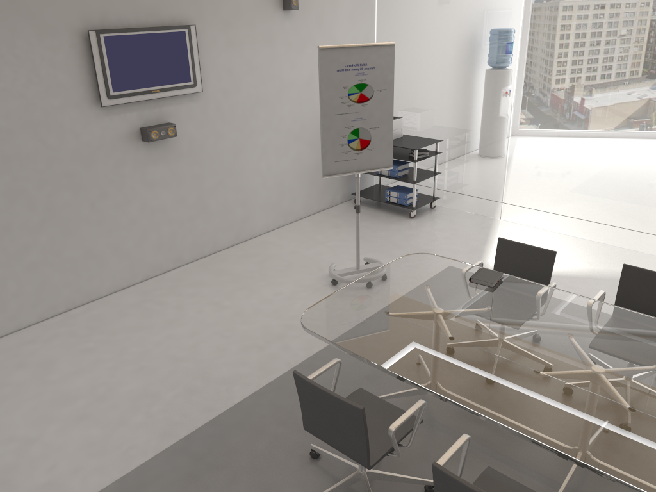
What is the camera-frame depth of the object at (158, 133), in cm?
509.3
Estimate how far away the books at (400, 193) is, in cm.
694.3
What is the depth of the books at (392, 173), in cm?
694.6
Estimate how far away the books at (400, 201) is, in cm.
697.1
